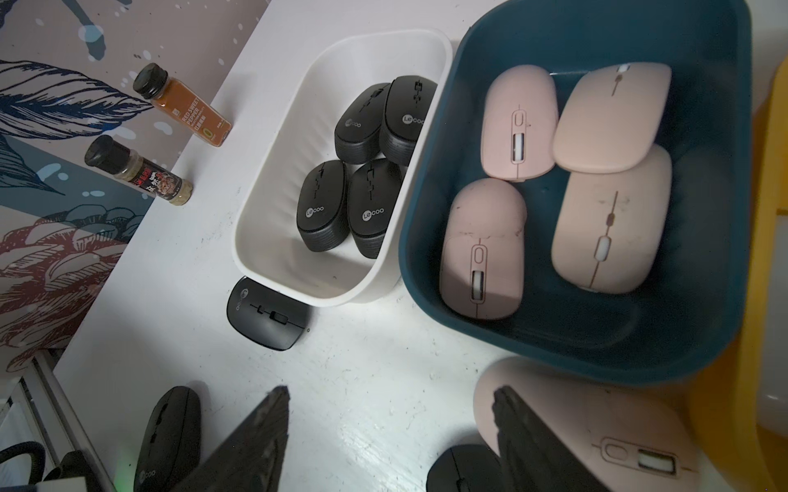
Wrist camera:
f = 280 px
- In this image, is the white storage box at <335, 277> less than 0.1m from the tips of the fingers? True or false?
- False
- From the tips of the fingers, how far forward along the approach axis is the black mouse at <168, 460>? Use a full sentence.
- Along the tool axis, the black mouse at <168, 460> sits beyond the tool tip by 0.076m.
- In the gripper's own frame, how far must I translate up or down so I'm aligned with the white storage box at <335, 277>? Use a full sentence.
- The gripper's vertical error to the white storage box at <335, 277>, expressed in its own frame, is 0.063m down.
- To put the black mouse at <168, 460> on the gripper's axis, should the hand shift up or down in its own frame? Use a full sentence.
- In the tool frame, the vertical direction toward the black mouse at <168, 460> is down.
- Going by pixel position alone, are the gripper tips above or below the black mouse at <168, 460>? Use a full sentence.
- The gripper tips appear above the black mouse at <168, 460> in the photo.
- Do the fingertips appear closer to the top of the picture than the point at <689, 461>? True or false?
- True.
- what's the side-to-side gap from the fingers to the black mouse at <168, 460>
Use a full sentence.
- To be in line with the black mouse at <168, 460>, the fingertips should slide 0.201m left.
